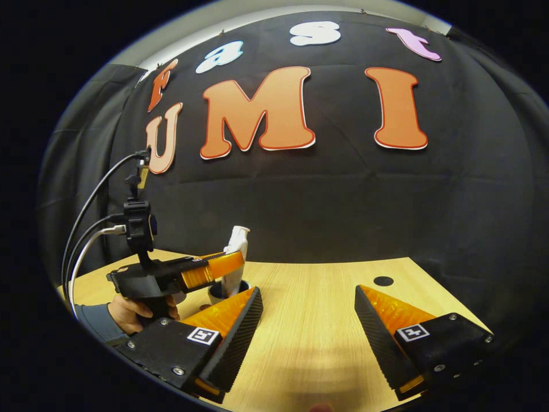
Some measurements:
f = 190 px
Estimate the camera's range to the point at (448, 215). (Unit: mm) 361 mm.
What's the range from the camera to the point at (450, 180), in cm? 33.6 cm.
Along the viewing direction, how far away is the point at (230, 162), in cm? 54.8 cm.
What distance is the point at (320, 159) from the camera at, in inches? 18.1 in.
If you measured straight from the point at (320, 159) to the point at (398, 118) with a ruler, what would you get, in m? 0.263 m.
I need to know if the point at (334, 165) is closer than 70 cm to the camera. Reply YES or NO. YES.
